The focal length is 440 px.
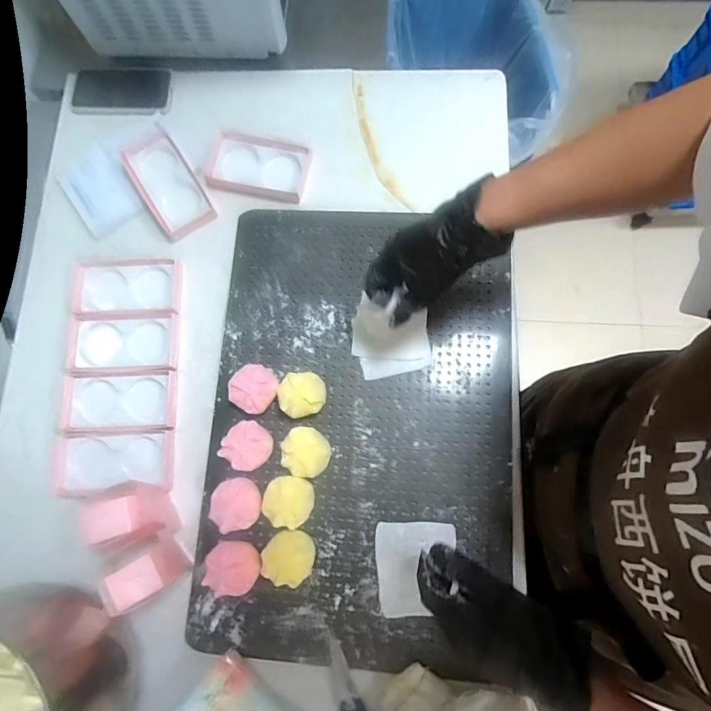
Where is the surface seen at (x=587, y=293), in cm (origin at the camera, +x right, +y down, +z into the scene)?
(79.1, -21.1, 149.2)

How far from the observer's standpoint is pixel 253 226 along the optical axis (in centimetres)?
65.1

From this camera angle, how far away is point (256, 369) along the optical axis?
57.0 cm

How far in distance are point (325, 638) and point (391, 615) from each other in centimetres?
8.6

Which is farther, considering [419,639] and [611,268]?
[611,268]

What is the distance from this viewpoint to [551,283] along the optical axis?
1.51 metres

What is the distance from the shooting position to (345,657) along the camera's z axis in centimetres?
52.8

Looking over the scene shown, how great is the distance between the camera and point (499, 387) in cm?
58.7

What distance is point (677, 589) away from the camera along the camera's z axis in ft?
0.85

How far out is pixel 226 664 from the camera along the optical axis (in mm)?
521

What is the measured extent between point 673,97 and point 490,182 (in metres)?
0.14

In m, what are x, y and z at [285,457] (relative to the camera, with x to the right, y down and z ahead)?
(-0.088, 0.128, 0.548)

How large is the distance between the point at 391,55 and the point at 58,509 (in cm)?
113.1

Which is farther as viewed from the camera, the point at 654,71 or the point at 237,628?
the point at 654,71

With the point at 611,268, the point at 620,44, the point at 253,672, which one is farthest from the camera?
the point at 620,44

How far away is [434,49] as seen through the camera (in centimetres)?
107.1

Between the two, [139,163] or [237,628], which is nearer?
[237,628]

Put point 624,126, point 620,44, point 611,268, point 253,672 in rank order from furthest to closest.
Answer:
point 620,44
point 611,268
point 253,672
point 624,126

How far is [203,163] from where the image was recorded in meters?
0.64

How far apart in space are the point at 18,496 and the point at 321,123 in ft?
2.18

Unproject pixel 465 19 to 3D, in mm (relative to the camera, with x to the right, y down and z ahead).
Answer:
(268, -816, 1062)

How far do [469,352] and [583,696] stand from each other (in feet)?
1.23

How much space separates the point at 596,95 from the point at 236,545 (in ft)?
6.18
